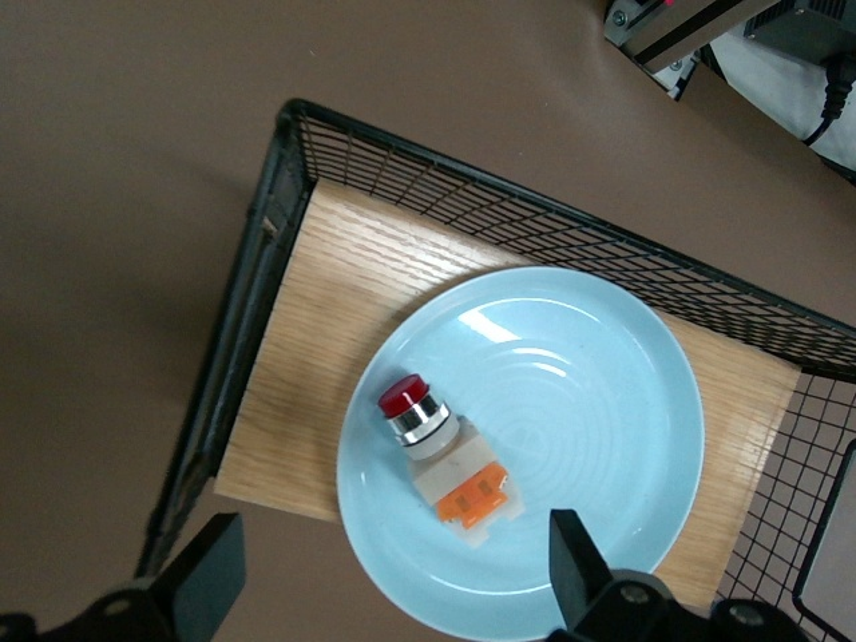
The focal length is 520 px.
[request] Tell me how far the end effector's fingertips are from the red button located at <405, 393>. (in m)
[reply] 0.07 m
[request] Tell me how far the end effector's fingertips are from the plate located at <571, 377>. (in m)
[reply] 0.13 m
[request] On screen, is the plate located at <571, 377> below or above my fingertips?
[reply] above
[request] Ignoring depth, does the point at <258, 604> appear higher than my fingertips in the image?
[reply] no
